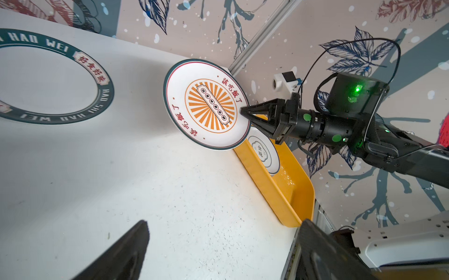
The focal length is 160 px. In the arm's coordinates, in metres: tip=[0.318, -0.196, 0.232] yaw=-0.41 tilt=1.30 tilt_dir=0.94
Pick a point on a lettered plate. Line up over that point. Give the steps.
Lettered plate: pixel (204, 98)
Where the gripper would land: (124, 267)
Error right in the picture ~ 0.016 m
Error up in the picture ~ 0.227 m
Picture right, in the arm's axes = (cos(yaw), sin(yaw)) = (cos(-0.41), sin(-0.41)) = (0.917, -0.399)
Picture up, in the arm's axes = (-sin(yaw), cos(yaw)) = (0.399, 0.917)
Move = error right * picture right + error up * picture up = 0.016 * (0.917, -0.399) + 0.227 * (0.399, 0.917) = (0.105, 0.202) m
Target = tip + move = (0.318, -0.196) + (0.105, 0.202) = (0.423, 0.006) m
Length of the move = sqrt(0.105**2 + 0.202**2) = 0.228 m
Already lined up (within 0.02 m)? 0.228 >= 0.02, so no
